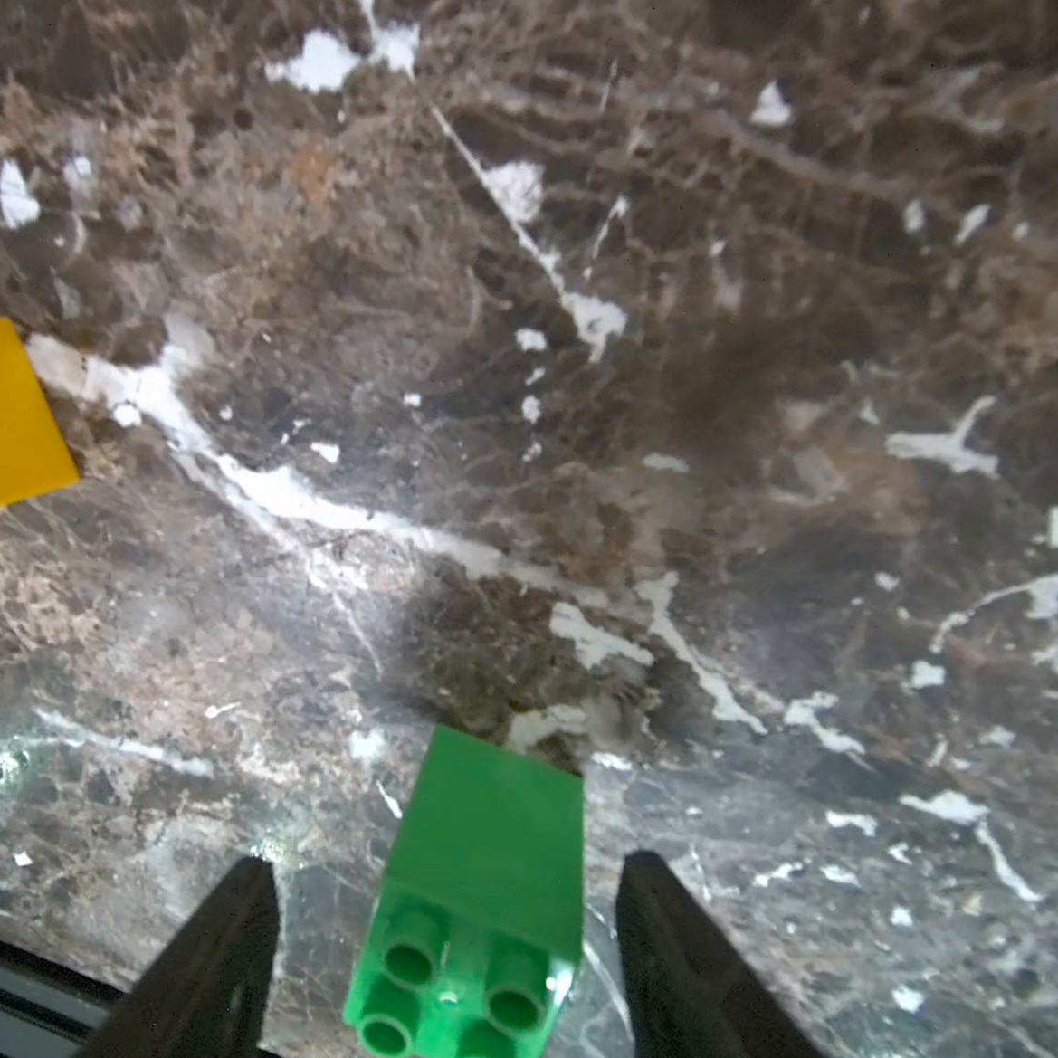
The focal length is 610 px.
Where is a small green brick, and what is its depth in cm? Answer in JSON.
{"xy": [471, 956], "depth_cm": 9.1}
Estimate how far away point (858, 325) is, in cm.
9.1
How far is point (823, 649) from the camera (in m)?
0.106
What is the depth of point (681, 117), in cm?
8.8
